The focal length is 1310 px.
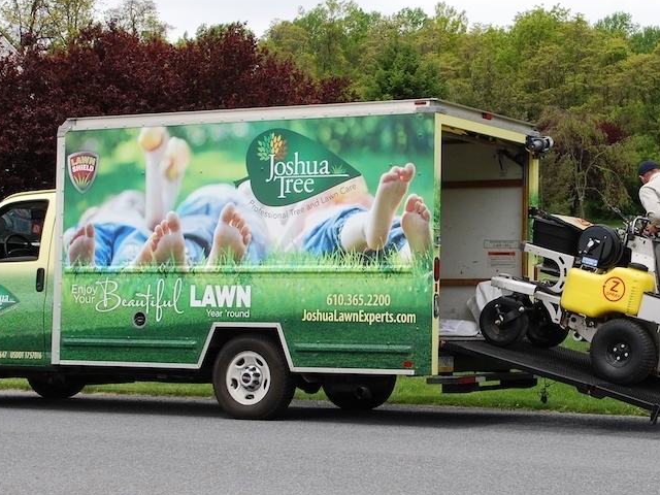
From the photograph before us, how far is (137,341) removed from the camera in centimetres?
1283

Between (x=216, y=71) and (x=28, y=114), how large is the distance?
3.75 meters

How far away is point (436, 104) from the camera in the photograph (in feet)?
37.7

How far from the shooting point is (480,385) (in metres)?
12.1

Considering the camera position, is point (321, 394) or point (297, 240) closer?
point (297, 240)

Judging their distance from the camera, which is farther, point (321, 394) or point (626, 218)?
point (321, 394)

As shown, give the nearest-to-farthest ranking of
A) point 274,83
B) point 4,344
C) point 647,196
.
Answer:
point 647,196 < point 4,344 < point 274,83

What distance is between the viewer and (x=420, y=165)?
11436mm

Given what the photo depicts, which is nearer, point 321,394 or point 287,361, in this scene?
point 287,361

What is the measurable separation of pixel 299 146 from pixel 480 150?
7.41 ft

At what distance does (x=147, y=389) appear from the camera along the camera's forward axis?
16.1 m

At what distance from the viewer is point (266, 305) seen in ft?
39.9

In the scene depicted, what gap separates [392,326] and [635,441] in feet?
7.80

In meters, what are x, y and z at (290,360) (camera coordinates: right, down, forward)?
(-0.36, 1.03, 12.08)

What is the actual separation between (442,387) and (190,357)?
2449mm

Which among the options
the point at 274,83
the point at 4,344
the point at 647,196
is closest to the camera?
the point at 647,196

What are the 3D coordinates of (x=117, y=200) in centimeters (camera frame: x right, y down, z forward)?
(-207, -46, 1299)

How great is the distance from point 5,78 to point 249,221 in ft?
52.8

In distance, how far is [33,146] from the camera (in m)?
25.5

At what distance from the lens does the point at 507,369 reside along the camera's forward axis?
11.7m

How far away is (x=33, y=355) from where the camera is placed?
13430 mm

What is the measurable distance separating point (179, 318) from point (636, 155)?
51756 mm

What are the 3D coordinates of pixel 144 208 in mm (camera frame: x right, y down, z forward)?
(-1780, -374, 12839)
